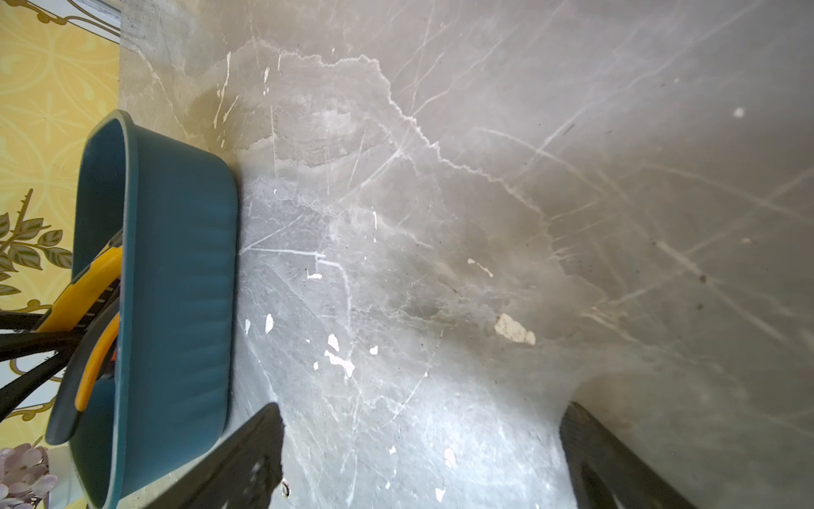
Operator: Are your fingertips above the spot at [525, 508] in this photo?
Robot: yes
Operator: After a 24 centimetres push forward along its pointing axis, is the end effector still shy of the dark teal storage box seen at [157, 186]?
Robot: no
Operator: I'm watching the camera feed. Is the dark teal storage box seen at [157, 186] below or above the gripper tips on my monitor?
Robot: above
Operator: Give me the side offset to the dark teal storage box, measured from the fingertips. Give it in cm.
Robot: left 16.6 centimetres
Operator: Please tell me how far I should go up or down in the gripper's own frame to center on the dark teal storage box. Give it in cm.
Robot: up 4.4 centimetres
